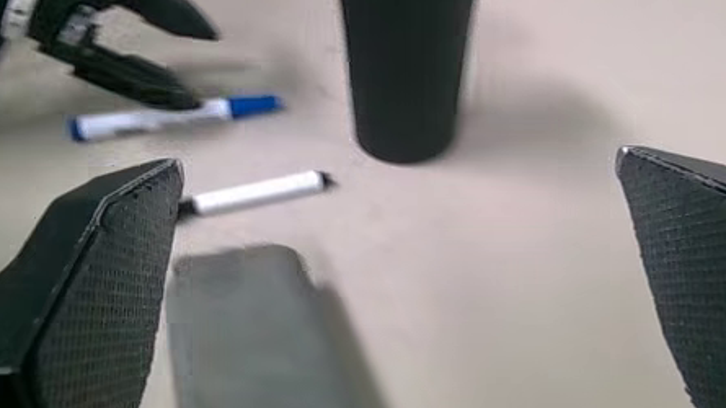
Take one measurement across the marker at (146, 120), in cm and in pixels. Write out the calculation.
Actual size ≈ 12.8 cm
Opposite edges: (70, 130), (282, 104)
Size in pixels = sqrt((282 - 70)^2 + (130 - 104)^2) = 214 px
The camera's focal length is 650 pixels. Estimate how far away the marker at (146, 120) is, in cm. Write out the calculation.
Distance = focal length * actual size / size in pixels = 650 * 12.8 / 214 = 38.9 cm
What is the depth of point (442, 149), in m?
0.36
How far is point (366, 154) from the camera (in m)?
0.36
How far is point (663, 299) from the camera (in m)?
0.09
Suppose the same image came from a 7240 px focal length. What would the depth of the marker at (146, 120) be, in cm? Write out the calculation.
Distance = focal length * actual size / size in pixels = 7240 * 12.8 / 214 = 433.0 cm
